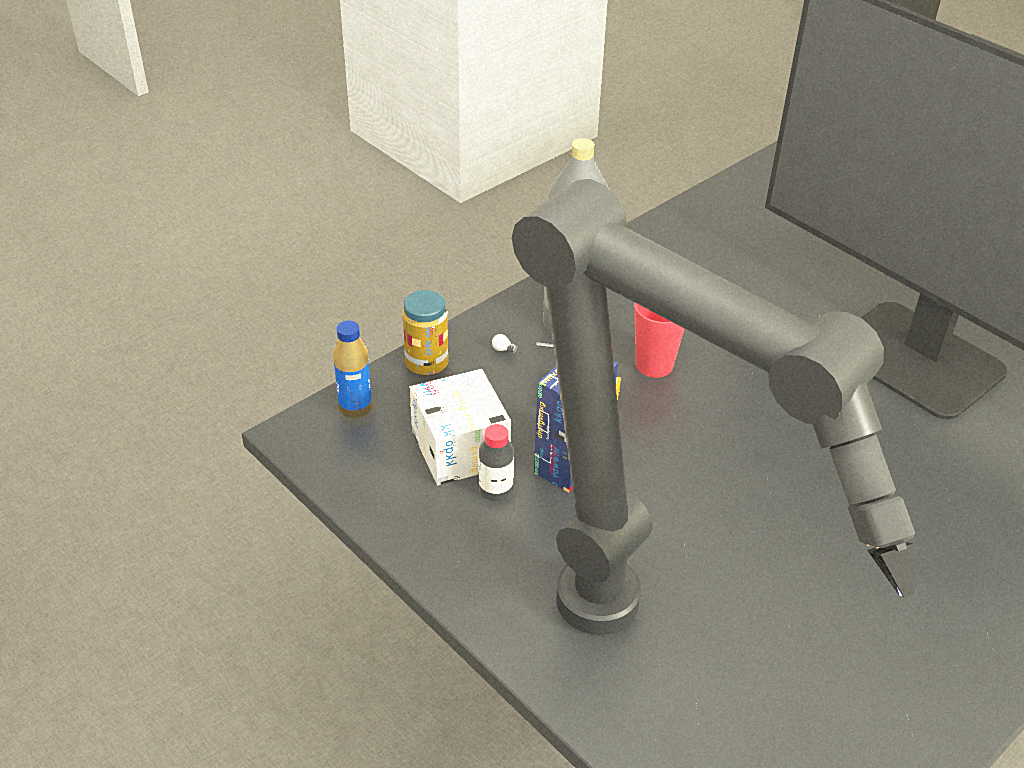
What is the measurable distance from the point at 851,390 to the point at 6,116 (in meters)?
3.161

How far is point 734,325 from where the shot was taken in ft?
3.654

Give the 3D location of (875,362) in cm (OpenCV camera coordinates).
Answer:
(33.8, -2.0, 112.6)

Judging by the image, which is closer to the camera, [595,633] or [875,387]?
[595,633]

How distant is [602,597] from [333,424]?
0.485m

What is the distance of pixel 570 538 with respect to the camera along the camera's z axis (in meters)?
1.352

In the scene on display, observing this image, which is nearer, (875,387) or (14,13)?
(875,387)

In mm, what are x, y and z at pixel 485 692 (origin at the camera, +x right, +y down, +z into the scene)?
(-47, 549, 2156)

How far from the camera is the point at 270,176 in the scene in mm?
3364

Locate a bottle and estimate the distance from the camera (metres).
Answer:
(496, 464), 1.534 metres

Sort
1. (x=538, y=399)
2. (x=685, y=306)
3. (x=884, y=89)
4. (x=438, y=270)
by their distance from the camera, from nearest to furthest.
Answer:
1. (x=685, y=306)
2. (x=538, y=399)
3. (x=884, y=89)
4. (x=438, y=270)

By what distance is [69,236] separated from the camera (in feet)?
10.304

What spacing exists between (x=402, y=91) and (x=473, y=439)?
6.227 feet

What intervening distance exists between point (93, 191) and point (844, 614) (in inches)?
99.44

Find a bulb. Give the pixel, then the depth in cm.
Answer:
(503, 344), 178.4 cm

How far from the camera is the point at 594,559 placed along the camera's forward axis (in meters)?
1.343

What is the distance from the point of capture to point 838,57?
165.9 centimetres

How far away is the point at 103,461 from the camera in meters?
2.554

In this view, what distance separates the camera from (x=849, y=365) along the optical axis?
1.096 m
